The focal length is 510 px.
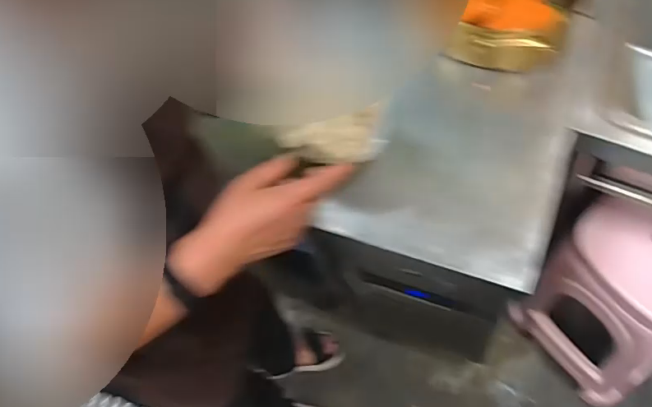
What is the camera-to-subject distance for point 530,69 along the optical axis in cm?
76.3

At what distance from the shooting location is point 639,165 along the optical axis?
0.71 meters

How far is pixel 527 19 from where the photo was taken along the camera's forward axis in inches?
29.96

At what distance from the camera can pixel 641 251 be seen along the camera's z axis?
805 mm

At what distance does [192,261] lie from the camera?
44.1 cm

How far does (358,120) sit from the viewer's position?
622mm
